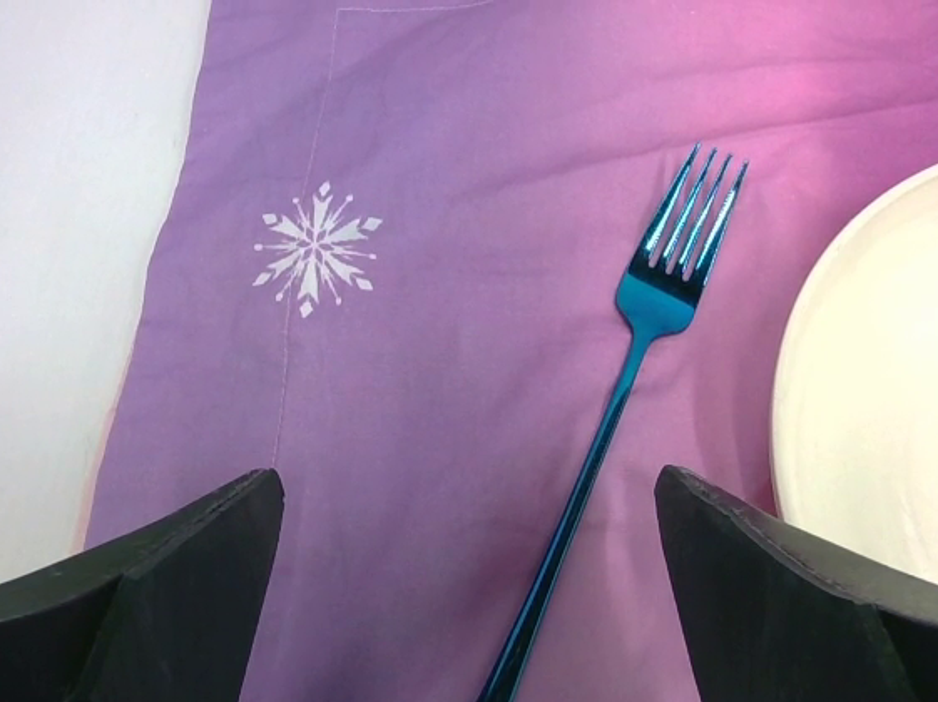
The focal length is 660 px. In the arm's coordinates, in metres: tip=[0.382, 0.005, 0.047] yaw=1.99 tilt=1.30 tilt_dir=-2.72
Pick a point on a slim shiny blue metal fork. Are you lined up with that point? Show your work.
Slim shiny blue metal fork: at (659, 293)
Where the gripper would land if lowered straight down: (467, 513)
Error right in the image ≈ 0.057 m
Error up in the image ≈ 0.066 m
Image right, in the arm's axes = (cos(yaw), sin(yaw)) = (cos(1.99), sin(1.99)) = (-0.407, 0.913)
Image up, in the arm's axes = (-sin(yaw), cos(yaw)) = (-0.913, -0.407)
Move = error right · image right + error up · image up = 0.057 · (-0.407, 0.913) + 0.066 · (-0.913, -0.407) = (-0.083, 0.025) m
Target = tip + move = (0.382, 0.005) + (-0.083, 0.025) = (0.299, 0.030) m
Length of the move = √((-0.083)² + 0.025²) = 0.087 m
Lined up (within 0.02 m)? 0.087 ≥ 0.02, so no
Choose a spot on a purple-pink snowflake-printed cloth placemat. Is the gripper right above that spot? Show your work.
Purple-pink snowflake-printed cloth placemat: at (422, 188)
Where the gripper would land if lowered straight down: (467, 513)
Error right in the image ≈ -0.014 m
Error up in the image ≈ 0.106 m
Image right, in the arm's axes = (cos(yaw), sin(yaw)) = (cos(1.99), sin(1.99)) = (-0.407, 0.913)
Image up, in the arm's axes = (-sin(yaw), cos(yaw)) = (-0.913, -0.407)
Move = error right · image right + error up · image up = -0.014 · (-0.407, 0.913) + 0.106 · (-0.913, -0.407) = (-0.091, -0.056) m
Target = tip + move = (0.382, 0.005) + (-0.091, -0.056) = (0.291, -0.051) m
Length of the move = √((-0.091)² + (-0.056)²) = 0.107 m
Lined up (within 0.02 m)? 0.107 ≥ 0.02, so no
